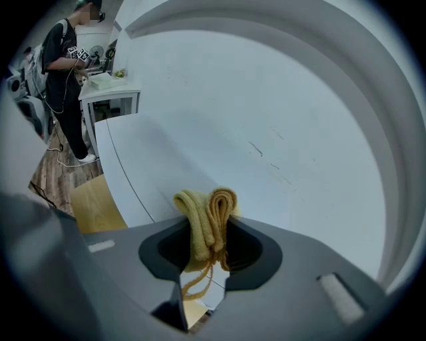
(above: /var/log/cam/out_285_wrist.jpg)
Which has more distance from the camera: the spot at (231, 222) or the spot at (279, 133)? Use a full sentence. Given the spot at (279, 133) and the spot at (231, 222), the farther one from the lens is the spot at (279, 133).
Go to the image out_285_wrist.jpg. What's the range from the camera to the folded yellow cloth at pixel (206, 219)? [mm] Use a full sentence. Relative to the camera, the folded yellow cloth at pixel (206, 219) sits at a depth of 93 mm.
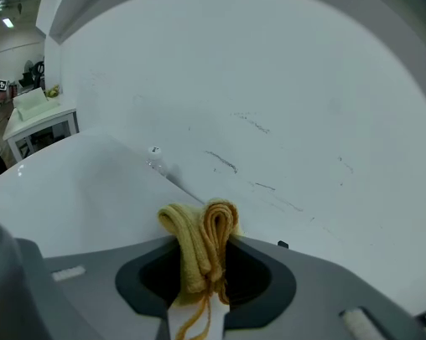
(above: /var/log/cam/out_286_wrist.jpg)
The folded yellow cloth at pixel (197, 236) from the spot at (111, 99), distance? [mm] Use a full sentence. The segment joining the folded yellow cloth at pixel (197, 236) and the spot at (111, 99) has a length of 533 mm.
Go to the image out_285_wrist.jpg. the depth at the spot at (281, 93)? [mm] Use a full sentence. The spot at (281, 93) appears at a camera distance of 250 mm.
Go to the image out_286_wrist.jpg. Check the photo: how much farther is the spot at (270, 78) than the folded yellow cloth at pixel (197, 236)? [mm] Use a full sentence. The front-to-back separation from the folded yellow cloth at pixel (197, 236) back to the spot at (270, 78) is 84 mm.
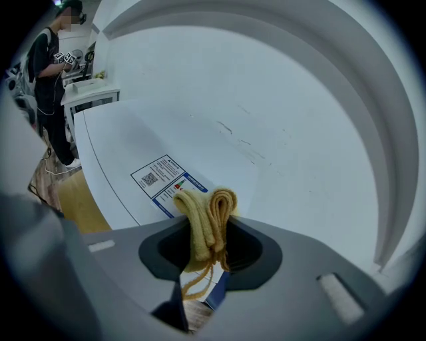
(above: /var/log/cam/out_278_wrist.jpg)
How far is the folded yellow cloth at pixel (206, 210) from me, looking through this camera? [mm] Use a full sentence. The folded yellow cloth at pixel (206, 210) lies at roughly 95 mm from the camera.
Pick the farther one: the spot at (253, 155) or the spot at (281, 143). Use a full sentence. Of the spot at (253, 155) and the spot at (281, 143), the more distant from the viewpoint is the spot at (253, 155).
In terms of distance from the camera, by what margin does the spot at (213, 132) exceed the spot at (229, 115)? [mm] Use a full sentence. The spot at (213, 132) is more remote from the camera than the spot at (229, 115) by 66 mm.
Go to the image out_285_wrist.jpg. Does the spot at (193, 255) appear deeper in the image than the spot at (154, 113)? no
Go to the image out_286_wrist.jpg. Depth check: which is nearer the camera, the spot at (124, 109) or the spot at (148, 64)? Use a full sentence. Comparing the spot at (124, 109) and the spot at (148, 64), the smaller distance from the camera belongs to the spot at (148, 64).
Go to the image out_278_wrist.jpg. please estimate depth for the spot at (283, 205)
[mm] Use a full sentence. Relative to the camera, the spot at (283, 205) sits at a depth of 420 mm.
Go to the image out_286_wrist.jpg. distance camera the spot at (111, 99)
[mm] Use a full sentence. Looking through the camera, the spot at (111, 99) is about 346 mm away.
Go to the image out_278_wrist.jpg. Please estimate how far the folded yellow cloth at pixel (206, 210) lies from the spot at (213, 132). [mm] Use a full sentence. As the crow flies, the folded yellow cloth at pixel (206, 210) to the spot at (213, 132) is 389 mm.
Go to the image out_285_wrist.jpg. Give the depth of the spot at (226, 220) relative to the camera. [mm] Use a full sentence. The camera sees the spot at (226, 220) at a depth of 95 mm.
